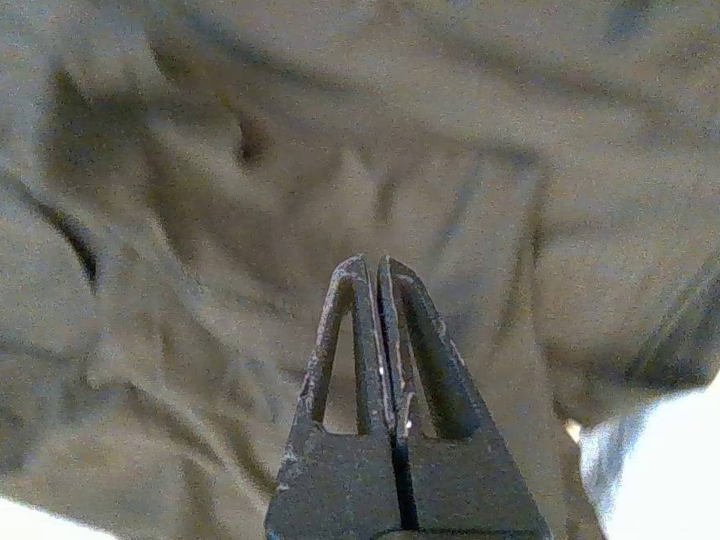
Prompt: Check which of point 692,471 and point 668,208 is farther from the camera.
Response: point 692,471

Prompt: Given 28cm, is point 480,193 nearer the camera than that?
Response: yes

Prompt: distance camera point 466,144
Response: 17.3cm

Prompt: Let me know the depth of point 402,50.
Response: 16.3cm

Prompt: Along the viewing direction, how far away is point 19,97?
Response: 17.1cm

Prompt: How far is point 480,193 from point 466,144?
Response: 1.7cm

